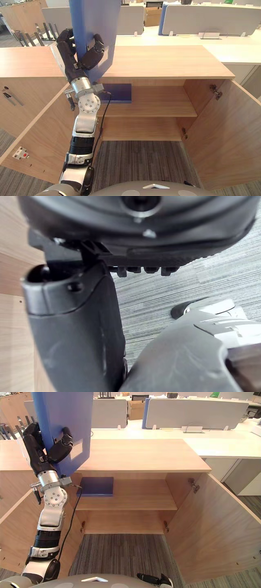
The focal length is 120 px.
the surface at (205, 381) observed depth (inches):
1.6
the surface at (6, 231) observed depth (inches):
12.8
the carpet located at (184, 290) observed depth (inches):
22.6
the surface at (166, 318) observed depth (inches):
22.9
